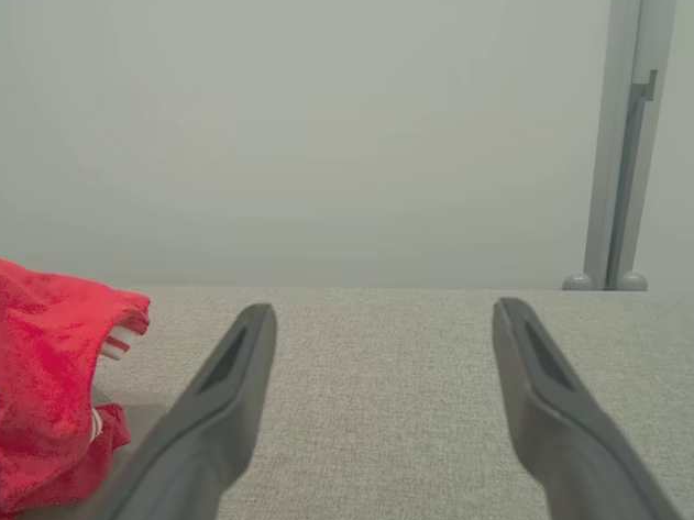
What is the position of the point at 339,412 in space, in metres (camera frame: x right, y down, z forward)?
(-0.004, 0.087, 0.316)

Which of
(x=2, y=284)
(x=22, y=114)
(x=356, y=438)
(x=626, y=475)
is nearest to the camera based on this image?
(x=626, y=475)

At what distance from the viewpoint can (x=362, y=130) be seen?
68.8 cm

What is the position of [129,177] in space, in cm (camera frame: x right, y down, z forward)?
(-30.7, -11.7, 77.5)

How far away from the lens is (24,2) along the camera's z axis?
2.245 ft

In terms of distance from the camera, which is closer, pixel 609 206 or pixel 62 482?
pixel 62 482

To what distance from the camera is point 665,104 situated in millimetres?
615

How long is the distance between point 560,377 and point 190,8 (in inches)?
27.38

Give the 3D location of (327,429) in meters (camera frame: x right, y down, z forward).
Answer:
(-0.010, 0.092, 0.303)

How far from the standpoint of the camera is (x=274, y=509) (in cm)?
25.9

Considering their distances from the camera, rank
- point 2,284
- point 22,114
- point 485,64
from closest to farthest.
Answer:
1. point 2,284
2. point 485,64
3. point 22,114

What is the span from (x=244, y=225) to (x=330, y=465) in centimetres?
53.7

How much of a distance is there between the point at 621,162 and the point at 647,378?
40.9cm

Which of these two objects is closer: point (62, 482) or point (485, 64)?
point (62, 482)

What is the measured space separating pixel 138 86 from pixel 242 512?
24.11 inches

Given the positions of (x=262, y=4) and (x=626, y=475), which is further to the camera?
(x=262, y=4)

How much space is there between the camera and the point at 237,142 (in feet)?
2.374

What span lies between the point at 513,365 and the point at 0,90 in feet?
2.835

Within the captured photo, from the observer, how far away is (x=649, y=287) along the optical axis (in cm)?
71.7

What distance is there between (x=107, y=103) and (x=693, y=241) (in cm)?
79.6

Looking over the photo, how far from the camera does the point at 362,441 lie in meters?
0.293

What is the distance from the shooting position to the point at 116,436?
28.5 centimetres

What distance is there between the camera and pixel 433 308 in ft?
1.400
